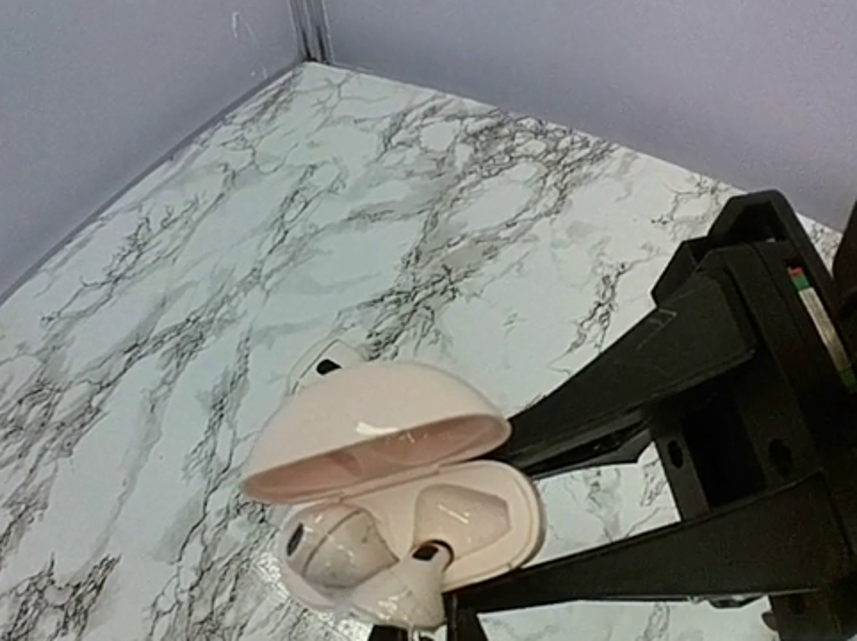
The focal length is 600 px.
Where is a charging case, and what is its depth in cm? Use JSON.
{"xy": [382, 435], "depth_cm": 9.5}
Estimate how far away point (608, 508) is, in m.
0.34
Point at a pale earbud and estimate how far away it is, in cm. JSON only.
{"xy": [334, 547], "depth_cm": 9.2}
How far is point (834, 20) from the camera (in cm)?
38.8
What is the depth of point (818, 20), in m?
0.40
